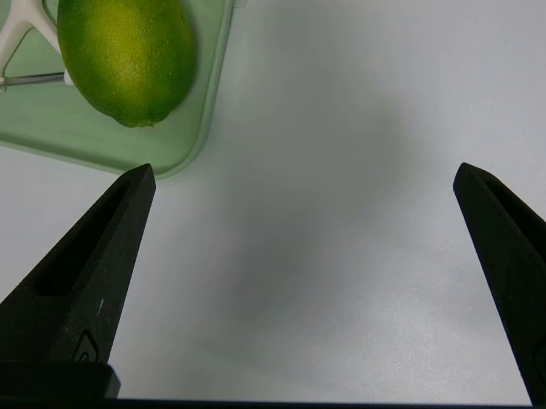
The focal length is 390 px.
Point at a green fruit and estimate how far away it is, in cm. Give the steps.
Position in the image: (124, 26)
Opposite edges: (60, 49), (193, 49)
Apparent span = 193 - 60 = 133 px
Actual span ≈ 6.3 cm
Distance from the camera = focal length · actual span / apparent span = 390 · 6.3 / 133 = 18.5 cm
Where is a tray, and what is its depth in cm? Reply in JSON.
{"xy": [38, 119], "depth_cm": 25.9}
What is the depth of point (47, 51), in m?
0.256
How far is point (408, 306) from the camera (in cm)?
21.4
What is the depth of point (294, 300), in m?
0.227
